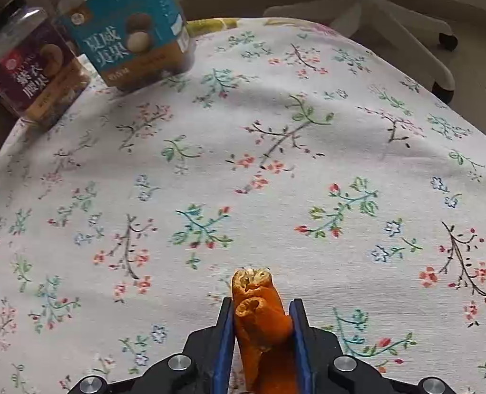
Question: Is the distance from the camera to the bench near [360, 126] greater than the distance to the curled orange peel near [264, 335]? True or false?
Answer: True.

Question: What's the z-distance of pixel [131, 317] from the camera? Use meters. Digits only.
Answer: 0.152

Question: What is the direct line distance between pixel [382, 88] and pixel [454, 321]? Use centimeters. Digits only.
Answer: 20.7

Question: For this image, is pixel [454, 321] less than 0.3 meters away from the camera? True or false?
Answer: True.

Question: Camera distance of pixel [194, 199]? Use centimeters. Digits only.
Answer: 18.6

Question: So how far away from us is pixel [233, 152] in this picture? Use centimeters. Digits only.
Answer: 19.7

